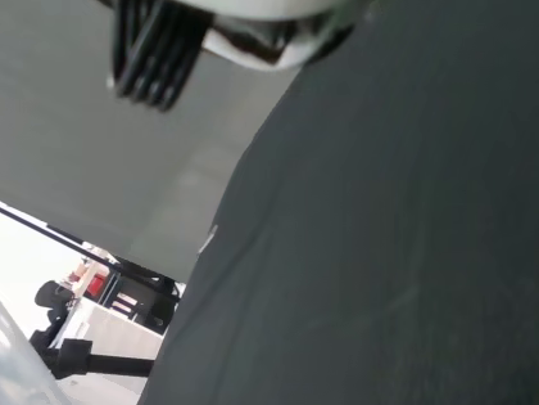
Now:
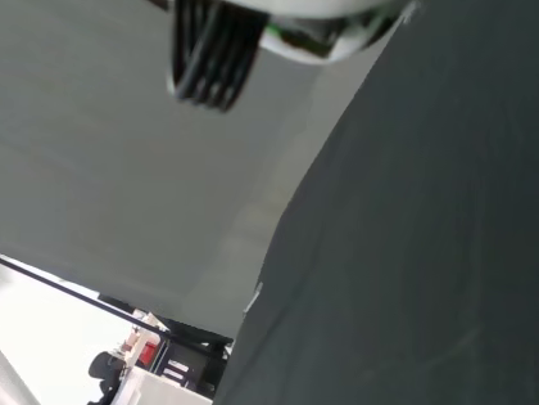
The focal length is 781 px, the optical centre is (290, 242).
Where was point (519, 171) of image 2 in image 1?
[464, 147]
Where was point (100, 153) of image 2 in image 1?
[59, 84]
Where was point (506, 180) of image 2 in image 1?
[452, 154]
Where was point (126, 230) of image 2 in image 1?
[82, 163]
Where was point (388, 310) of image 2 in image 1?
[336, 265]
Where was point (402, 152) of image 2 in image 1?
[360, 112]
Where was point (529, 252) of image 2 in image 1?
[465, 224]
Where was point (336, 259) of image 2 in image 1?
[291, 210]
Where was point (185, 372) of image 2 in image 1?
[133, 305]
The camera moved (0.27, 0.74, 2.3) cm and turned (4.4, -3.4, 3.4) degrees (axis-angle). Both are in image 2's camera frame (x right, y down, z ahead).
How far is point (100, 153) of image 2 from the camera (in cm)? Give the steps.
In image 1: (59, 84)
Lens distortion: small
Without the rotation = (59, 84) rotated by (-4.4, 3.4, -3.4) degrees = (104, 160)
Shift in y = 160 − 153 = 7 px, too small to triangulate
Depth ≈ 115.3 cm
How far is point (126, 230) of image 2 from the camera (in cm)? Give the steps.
In image 1: (82, 163)
Lens distortion: small
Without the rotation = (82, 163) rotated by (-4.4, 3.4, -3.4) degrees = (129, 235)
Shift in y = 235 − 230 = 5 px, too small to triangulate
Depth ≈ 125.7 cm
